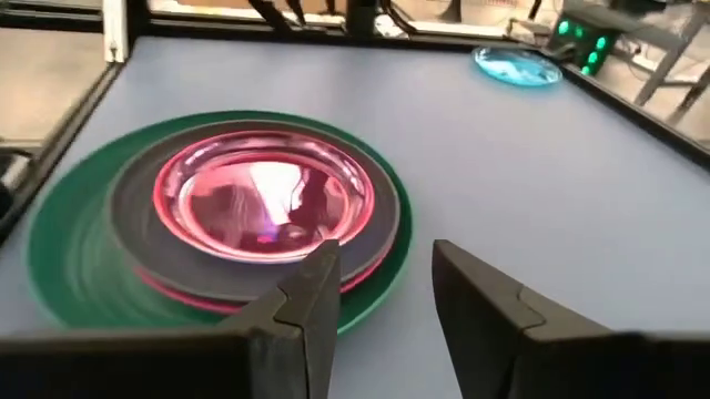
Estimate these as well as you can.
What's the approach-axis offset to the translucent pink plate at (261, 194) from the fingertips?
(1) 31 cm (2) 16 cm
(2)
How far off are the gripper fingertips from the dark grey plate at (379, 227)?
(1) 23 cm (2) 15 cm
(2)
From the camera, how far is the large dark green plate at (67, 266)?
(1) 15 cm (2) 21 cm
(2)
What left-right shift would put the TCP in line with the translucent pink plate at (261, 194)?
(1) right by 8 cm (2) left by 8 cm
(2)
